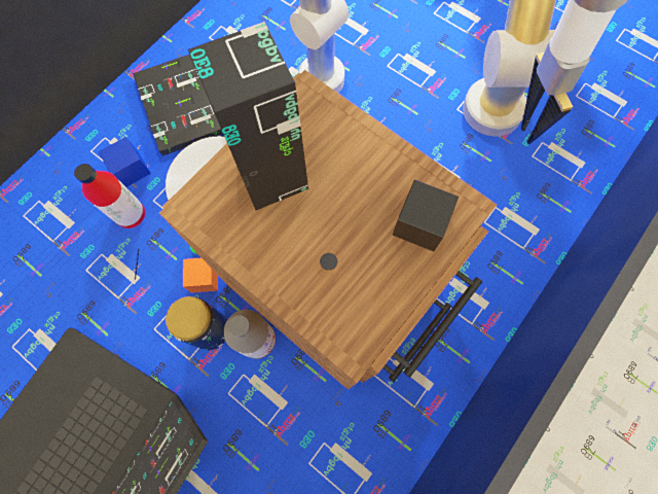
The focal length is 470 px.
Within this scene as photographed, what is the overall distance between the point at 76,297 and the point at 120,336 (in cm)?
11.6

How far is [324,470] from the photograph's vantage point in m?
0.776

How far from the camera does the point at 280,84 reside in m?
0.362

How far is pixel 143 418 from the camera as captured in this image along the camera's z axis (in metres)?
0.793

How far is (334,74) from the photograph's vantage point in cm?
97.4

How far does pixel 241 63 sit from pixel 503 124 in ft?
2.324

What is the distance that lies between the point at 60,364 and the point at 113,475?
8.39 inches

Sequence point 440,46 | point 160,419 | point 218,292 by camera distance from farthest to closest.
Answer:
1. point 440,46
2. point 218,292
3. point 160,419

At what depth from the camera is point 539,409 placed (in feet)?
1.727

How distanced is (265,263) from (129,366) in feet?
1.476

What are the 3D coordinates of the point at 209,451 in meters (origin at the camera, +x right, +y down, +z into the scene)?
(-0.201, 0.342, 0.787)

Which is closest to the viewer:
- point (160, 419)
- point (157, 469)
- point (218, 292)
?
point (157, 469)

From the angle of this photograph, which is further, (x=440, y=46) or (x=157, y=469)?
(x=440, y=46)

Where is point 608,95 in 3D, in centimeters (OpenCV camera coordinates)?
(59.0, -32.0, 99.1)

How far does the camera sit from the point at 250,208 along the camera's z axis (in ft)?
1.783

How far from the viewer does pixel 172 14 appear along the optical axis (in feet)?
3.744

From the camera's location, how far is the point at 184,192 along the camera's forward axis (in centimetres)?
55.0

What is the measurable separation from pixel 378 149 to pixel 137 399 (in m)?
0.592

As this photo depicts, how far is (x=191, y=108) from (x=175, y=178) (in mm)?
157

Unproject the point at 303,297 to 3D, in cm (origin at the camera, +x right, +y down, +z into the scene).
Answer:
(-2.7, 5.5, 51.0)

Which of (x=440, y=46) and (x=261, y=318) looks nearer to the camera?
(x=261, y=318)

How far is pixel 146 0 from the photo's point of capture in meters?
1.055
